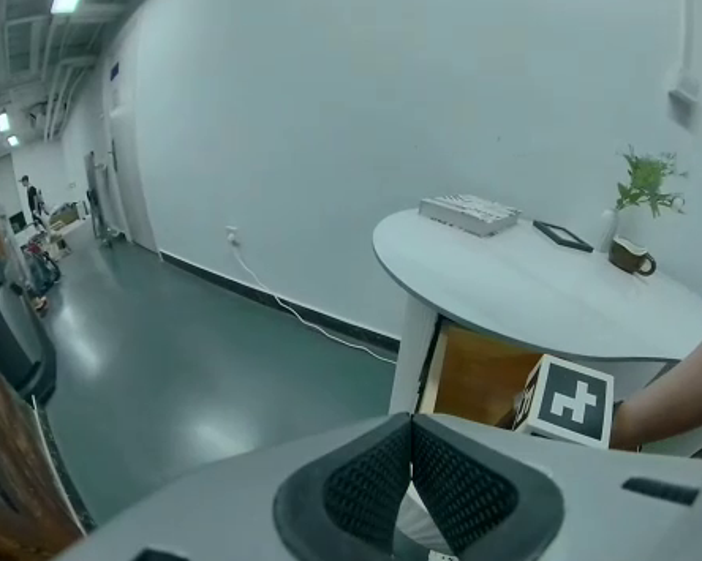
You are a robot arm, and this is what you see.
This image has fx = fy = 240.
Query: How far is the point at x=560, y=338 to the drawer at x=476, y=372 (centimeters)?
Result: 25.6 centimeters
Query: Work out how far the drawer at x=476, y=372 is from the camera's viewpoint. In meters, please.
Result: 0.403 meters from the camera.
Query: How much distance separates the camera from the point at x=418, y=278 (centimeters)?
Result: The point at x=418, y=278 sits about 27.9 centimeters away.
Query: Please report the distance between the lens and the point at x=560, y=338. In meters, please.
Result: Its depth is about 0.180 meters.
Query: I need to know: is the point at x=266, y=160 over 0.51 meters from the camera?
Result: Yes.
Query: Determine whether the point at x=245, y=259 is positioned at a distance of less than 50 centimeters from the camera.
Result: No.
